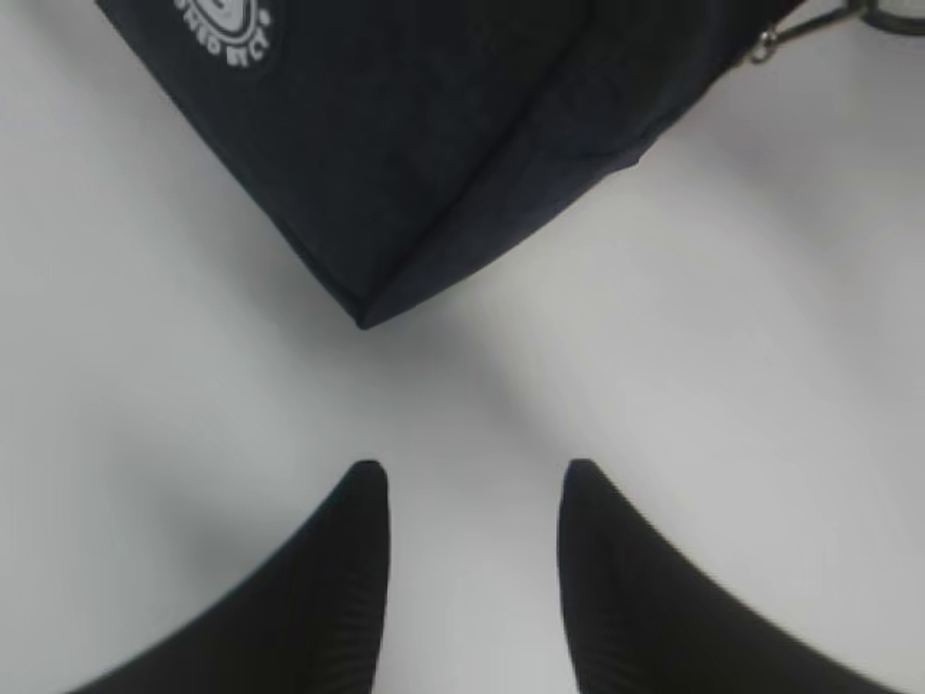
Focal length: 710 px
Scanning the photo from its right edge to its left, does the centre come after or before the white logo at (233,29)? before
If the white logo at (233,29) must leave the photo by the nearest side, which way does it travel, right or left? left
